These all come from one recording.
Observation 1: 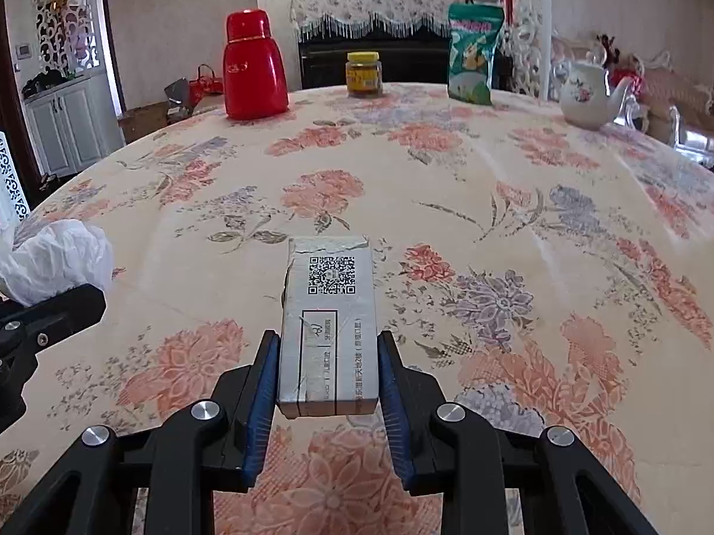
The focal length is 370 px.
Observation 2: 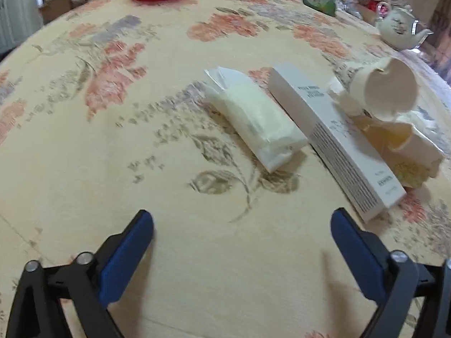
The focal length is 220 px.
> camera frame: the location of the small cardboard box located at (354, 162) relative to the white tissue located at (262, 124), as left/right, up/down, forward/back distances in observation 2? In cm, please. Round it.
Right by 6 centimeters; down by 3 centimeters; back by 1 centimeter.
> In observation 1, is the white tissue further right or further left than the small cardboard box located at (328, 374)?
Left.
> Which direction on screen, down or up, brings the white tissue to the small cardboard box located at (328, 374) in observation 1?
Down.
